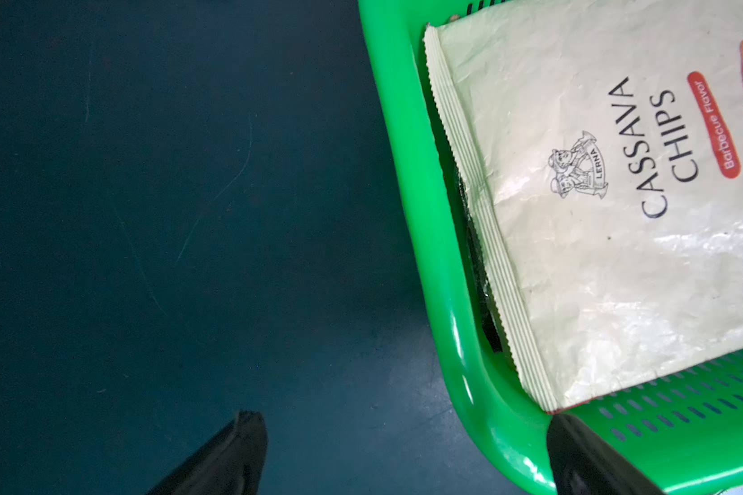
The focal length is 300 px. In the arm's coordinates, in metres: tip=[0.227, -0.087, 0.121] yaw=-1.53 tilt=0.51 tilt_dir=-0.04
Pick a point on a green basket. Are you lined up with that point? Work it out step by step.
Green basket: at (736, 421)
Spot straight below the gripper: (401, 346)
Offset right in the image ≈ 0.138 m
Offset up in the image ≈ -0.012 m
Image right, in the arm's axes = (cos(yaw), sin(yaw)) = (cos(-1.53), sin(-1.53)) = (0.041, -0.999)
Image up, in the arm's axes = (-sin(yaw), cos(yaw)) = (0.999, 0.041)
Move = offset right × image right + offset up × image up = 0.138 × (0.041, -0.999) + (-0.012) × (0.999, 0.041) = (-0.006, -0.138) m
Target = tip + move = (0.227, -0.087) + (-0.006, -0.138) = (0.221, -0.225) m
Length of the move = √((-0.006)² + (-0.138)²) = 0.138 m
Lined up (within 0.02 m)? 0.138 ≥ 0.02, so no
